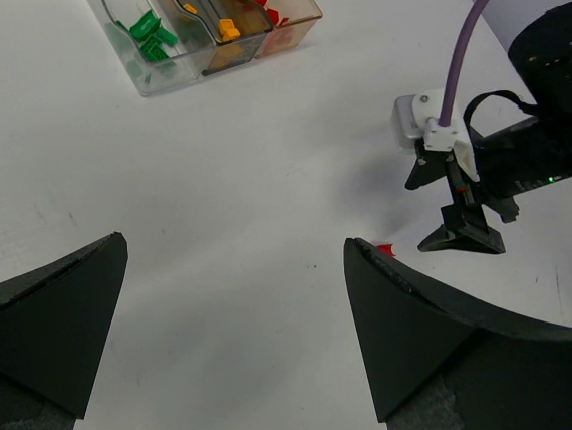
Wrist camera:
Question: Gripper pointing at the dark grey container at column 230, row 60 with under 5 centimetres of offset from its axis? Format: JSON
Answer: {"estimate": false}

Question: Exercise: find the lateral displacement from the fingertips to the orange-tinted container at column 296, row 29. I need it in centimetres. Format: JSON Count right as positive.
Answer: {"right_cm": 5.8}

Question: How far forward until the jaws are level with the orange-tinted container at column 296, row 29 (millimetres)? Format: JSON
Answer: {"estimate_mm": 383}

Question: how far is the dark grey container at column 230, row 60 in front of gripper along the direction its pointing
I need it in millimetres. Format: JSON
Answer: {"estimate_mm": 339}

